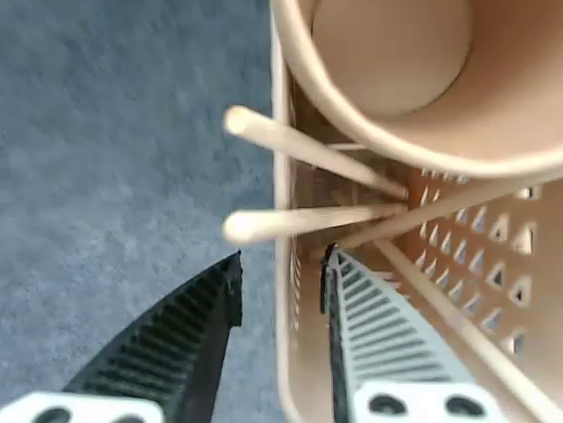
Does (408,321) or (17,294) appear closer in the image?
(408,321)

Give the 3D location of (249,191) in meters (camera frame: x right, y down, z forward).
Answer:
(-0.018, -0.011, 0.252)

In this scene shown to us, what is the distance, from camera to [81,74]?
0.24m

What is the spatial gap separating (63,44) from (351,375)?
0.775ft

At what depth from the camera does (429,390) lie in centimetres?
7.8

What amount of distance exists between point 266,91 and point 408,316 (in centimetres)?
16.8

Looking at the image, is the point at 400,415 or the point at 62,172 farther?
the point at 62,172

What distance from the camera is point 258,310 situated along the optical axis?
26.5cm

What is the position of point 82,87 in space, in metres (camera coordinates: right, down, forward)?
(-0.109, -0.068, 0.245)

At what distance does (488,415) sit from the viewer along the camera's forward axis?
7.4cm

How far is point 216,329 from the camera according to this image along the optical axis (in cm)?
10.7

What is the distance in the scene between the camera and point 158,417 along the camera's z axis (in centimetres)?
7.2

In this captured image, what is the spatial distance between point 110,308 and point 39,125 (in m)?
0.11

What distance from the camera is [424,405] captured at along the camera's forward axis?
7.5 centimetres

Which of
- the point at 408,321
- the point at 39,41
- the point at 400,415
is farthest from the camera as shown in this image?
the point at 39,41

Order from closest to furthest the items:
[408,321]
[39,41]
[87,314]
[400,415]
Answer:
1. [400,415]
2. [408,321]
3. [39,41]
4. [87,314]

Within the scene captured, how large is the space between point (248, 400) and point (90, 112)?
19.1 cm

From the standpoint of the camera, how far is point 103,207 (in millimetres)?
258

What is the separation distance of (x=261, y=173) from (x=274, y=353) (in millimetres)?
107

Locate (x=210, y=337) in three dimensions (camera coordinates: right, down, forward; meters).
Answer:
(-0.016, 0.028, 0.102)

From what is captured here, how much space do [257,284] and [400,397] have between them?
18.9cm

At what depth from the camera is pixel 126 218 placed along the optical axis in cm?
25.9
